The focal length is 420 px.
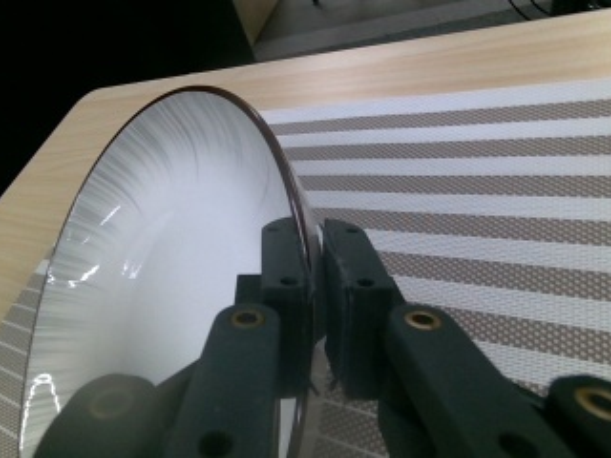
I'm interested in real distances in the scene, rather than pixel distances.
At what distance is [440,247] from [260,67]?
0.217 meters

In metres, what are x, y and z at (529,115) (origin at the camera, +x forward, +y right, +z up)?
(0.208, 0.108, 0.055)

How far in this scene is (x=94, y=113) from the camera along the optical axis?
0.395 m

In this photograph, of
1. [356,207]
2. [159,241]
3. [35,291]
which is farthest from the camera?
[35,291]

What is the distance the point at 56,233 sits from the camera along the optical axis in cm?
30.2

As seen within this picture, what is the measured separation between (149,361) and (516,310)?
0.146 metres

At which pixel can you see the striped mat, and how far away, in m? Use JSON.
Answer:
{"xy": [518, 191], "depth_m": 0.187}

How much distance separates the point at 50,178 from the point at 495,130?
1.158 ft

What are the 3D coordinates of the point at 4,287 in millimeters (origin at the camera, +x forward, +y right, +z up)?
(288, -222, -43)

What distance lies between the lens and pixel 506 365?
0.496 feet

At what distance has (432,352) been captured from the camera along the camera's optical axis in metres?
0.064

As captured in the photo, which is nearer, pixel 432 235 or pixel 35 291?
pixel 432 235

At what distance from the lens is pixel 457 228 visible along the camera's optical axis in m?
0.188

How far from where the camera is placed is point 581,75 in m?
0.211

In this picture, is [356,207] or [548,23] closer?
[356,207]

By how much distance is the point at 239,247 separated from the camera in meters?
0.163

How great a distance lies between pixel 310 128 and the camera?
0.261 metres

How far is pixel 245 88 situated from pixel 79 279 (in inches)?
7.61
